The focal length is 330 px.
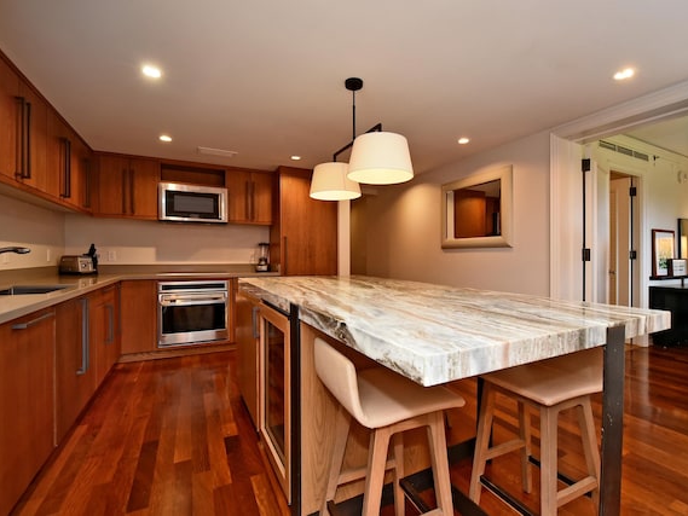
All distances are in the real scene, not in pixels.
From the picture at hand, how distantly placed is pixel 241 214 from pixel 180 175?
34.1 inches

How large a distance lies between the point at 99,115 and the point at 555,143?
12.3 feet

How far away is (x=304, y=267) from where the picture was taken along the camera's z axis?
4.17m

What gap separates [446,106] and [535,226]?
1424 millimetres

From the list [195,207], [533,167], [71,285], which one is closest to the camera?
[71,285]

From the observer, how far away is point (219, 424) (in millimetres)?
2168

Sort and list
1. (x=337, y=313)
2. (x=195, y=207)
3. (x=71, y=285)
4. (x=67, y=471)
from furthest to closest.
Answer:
1. (x=195, y=207)
2. (x=71, y=285)
3. (x=67, y=471)
4. (x=337, y=313)

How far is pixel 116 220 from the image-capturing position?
390 cm

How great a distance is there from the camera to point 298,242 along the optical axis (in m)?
4.13

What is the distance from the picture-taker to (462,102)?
2417 millimetres

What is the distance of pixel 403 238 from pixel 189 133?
2.98 metres

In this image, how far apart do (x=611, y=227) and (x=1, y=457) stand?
5537 mm

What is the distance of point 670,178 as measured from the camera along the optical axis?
166 inches

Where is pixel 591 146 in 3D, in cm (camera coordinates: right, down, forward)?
(220, -99, 296)

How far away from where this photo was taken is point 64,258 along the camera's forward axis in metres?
3.27

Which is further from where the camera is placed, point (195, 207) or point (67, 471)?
point (195, 207)

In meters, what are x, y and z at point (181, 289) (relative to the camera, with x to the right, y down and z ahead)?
(-1.72, 0.33, 3.56)

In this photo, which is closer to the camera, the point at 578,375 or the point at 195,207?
the point at 578,375

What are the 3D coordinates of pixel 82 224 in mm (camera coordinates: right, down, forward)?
(-2912, -377, 3746)

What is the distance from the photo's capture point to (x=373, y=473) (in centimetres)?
100

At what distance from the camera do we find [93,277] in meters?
3.10

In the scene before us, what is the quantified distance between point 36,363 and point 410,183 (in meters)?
4.22

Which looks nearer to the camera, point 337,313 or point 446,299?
point 337,313
